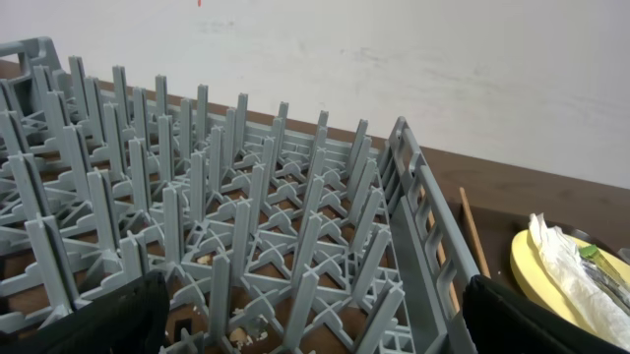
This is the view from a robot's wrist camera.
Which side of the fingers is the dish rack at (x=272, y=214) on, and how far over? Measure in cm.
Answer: 4.9 left
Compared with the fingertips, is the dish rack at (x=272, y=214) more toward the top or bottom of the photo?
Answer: top
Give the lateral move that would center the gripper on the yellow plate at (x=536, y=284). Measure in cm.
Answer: 24.5 right
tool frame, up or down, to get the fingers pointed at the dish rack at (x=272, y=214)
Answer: down
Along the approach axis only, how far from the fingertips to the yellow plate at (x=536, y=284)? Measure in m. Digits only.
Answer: 0.194
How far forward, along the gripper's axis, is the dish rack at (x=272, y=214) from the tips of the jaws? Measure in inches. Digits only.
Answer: 8.8
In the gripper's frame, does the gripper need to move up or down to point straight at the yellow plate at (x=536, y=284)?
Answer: down
